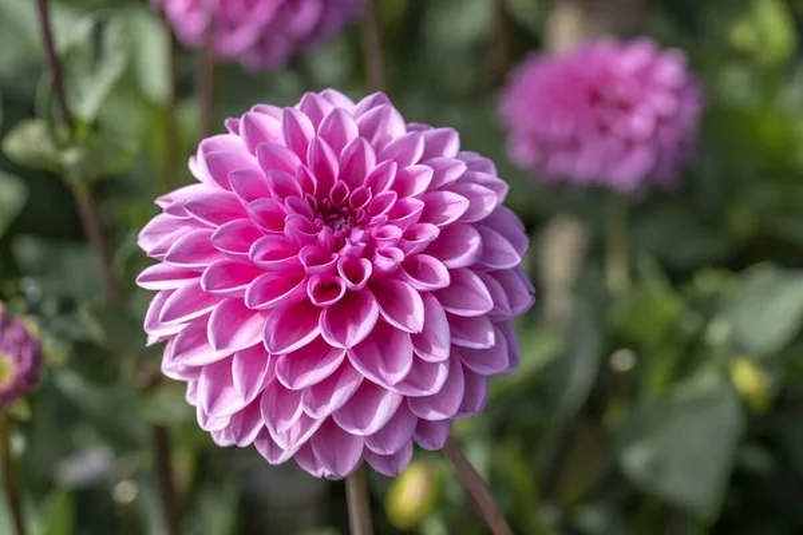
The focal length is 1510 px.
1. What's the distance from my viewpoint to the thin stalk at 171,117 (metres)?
I'd estimate 0.610 metres.
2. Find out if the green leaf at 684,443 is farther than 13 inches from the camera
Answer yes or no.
Yes.
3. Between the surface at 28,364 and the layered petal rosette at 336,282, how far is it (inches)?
About 4.5 inches apart.
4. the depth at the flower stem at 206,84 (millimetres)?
Roughly 595 millimetres from the viewpoint.
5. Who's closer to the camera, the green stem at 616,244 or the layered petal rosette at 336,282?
The layered petal rosette, it seems.
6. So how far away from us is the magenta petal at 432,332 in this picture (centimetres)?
That's 40.4 centimetres.
